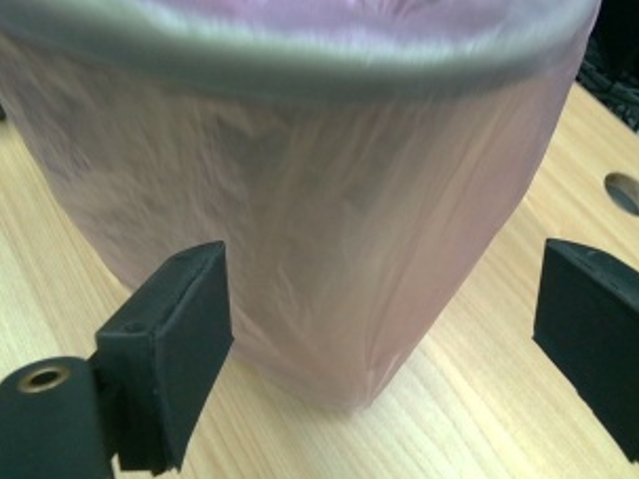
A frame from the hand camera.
[request] Depth to pixel column 597, row 309, please. In centimeters, please. Number only.
[reply] 7.6
[request] I want to know how far pixel column 125, row 334 is from the camera. In centimeters, please. Number only.
[reply] 6.5
[request] Measure the straight-line distance from pixel column 408, row 427 to pixel column 477, row 281. In centimeters, please. Number only.
[reply] 11.2
[request] So how far away from us is pixel column 637, row 309 in this picture in centimeters? Number only.
[reply] 6.8
[request] Any idea how far pixel column 125, row 458 is from pixel column 321, row 391 in centimeters? Number only.
[reply] 17.1
[request] dist pixel column 597, row 309 to pixel column 125, row 334 in centimeters? Number only.
[reply] 7.6
[request] Relative to the camera, is pixel column 321, row 391 farther off than pixel column 477, row 281? (yes/no)
[reply] no
